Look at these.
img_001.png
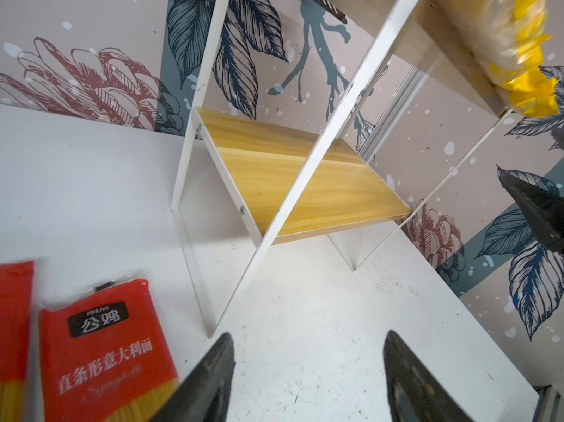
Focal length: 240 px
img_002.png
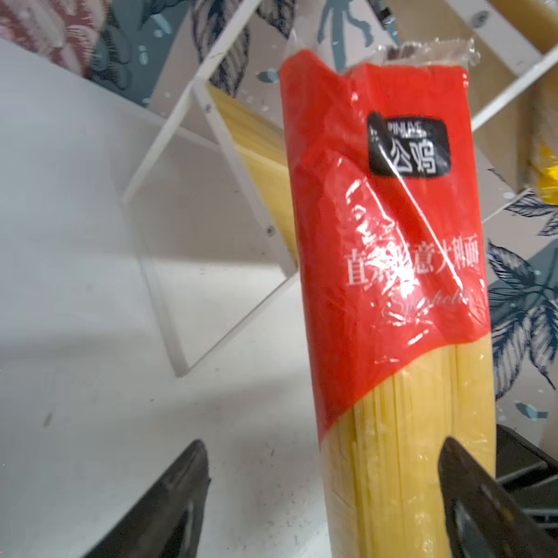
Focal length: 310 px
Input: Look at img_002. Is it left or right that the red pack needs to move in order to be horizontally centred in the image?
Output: Left
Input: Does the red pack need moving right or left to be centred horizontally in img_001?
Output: Right
